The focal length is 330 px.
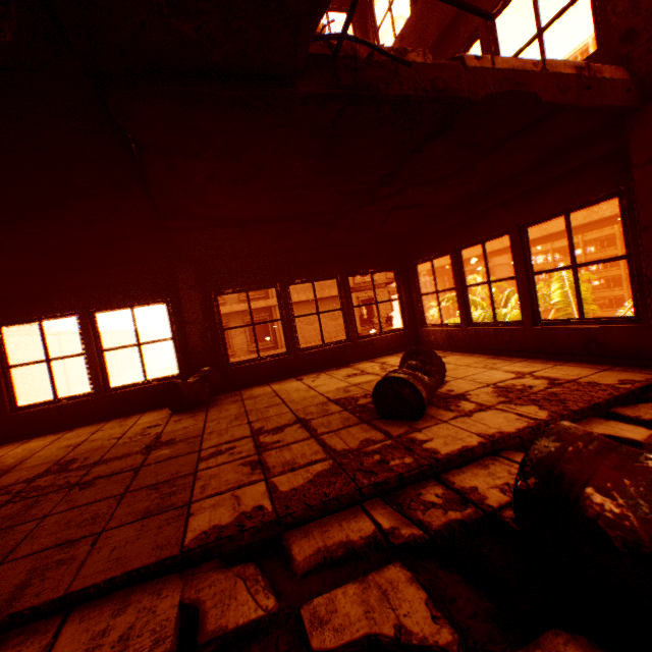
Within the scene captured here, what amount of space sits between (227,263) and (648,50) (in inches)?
242

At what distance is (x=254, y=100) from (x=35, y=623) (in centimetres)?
311

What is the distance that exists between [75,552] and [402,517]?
2.01m

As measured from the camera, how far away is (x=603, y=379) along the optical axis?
11.2ft

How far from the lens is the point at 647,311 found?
354 centimetres

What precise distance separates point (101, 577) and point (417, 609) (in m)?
1.64

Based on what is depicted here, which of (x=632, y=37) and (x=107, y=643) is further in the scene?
(x=632, y=37)

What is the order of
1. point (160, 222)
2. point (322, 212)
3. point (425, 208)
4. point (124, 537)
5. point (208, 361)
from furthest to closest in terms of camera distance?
point (208, 361) → point (425, 208) → point (322, 212) → point (160, 222) → point (124, 537)

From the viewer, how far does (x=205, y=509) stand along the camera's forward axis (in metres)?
2.23

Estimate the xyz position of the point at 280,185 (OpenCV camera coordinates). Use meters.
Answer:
(-0.49, -1.50, 3.49)

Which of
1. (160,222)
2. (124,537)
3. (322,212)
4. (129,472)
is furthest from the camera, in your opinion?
(322,212)

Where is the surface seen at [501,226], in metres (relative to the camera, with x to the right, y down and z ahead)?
(2.74, -1.55, 5.08)

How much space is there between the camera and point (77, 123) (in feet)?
6.84

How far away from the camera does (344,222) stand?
542 cm

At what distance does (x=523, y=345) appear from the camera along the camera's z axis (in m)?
5.10

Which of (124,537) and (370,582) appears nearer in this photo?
(370,582)

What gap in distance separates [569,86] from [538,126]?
1.13ft

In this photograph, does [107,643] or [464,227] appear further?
[464,227]

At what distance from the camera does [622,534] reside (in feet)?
3.50

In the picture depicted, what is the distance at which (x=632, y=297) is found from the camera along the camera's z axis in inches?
146

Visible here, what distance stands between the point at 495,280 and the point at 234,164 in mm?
4522

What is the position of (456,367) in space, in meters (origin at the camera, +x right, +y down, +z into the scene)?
(2.04, 0.64, 5.09)

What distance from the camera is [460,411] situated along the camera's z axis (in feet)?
10.6
